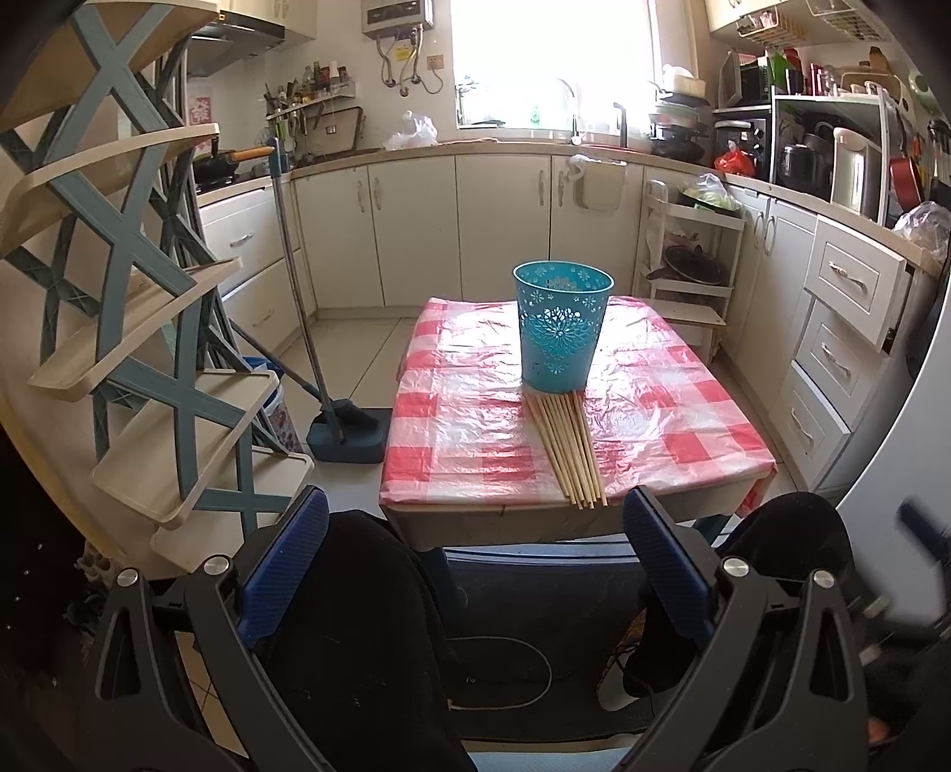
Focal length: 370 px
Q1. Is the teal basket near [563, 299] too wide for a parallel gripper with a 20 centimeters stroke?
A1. no

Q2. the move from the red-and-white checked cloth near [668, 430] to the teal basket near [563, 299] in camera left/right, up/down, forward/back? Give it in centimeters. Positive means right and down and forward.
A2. [-15.6, -16.9, -1.0]

